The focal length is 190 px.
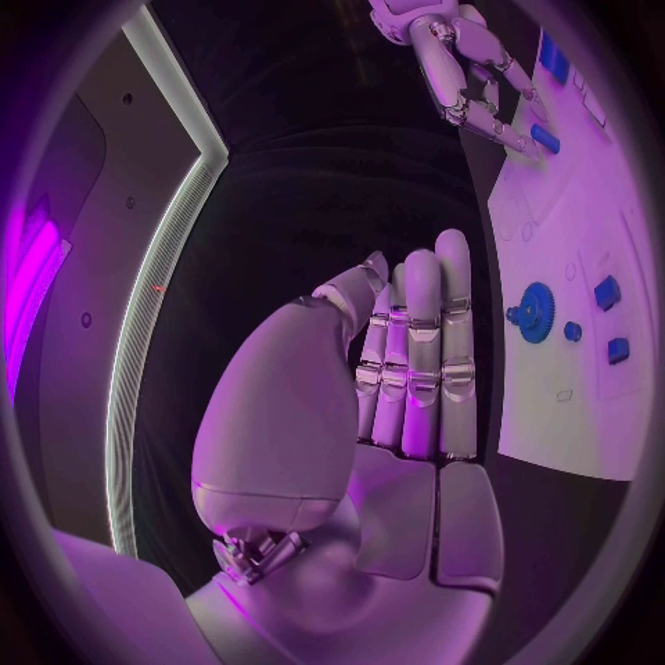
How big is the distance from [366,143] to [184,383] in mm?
1386

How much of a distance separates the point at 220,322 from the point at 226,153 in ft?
5.199

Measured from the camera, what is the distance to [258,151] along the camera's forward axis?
3.730ft

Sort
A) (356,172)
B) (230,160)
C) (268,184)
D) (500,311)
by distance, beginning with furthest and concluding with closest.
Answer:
1. (230,160)
2. (268,184)
3. (356,172)
4. (500,311)

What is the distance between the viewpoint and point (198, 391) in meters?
0.779

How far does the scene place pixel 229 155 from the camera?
1.394 meters

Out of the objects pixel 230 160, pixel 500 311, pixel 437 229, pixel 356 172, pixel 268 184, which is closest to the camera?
pixel 500 311

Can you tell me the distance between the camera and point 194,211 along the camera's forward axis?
127.4 centimetres

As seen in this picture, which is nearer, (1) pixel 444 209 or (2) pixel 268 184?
(1) pixel 444 209

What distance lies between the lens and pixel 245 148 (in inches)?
49.26

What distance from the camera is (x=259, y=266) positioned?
32.12 inches

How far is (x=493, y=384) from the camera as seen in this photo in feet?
0.864

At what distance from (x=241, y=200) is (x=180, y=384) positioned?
98.1cm

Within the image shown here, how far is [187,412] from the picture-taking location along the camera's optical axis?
0.779 meters

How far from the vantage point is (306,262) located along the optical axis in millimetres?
727

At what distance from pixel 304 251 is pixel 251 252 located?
318mm

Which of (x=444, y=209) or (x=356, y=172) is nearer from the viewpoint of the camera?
(x=444, y=209)

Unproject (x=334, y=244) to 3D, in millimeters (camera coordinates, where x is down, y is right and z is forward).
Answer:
(-274, -3, 701)

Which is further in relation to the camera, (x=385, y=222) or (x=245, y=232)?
(x=245, y=232)

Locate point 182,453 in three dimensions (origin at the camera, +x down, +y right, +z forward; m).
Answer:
(0.525, -0.830, 0.739)

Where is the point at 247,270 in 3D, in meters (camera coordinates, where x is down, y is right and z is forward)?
(-0.241, -0.427, 0.840)

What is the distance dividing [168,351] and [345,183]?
4.258 feet

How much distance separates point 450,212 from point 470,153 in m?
0.225
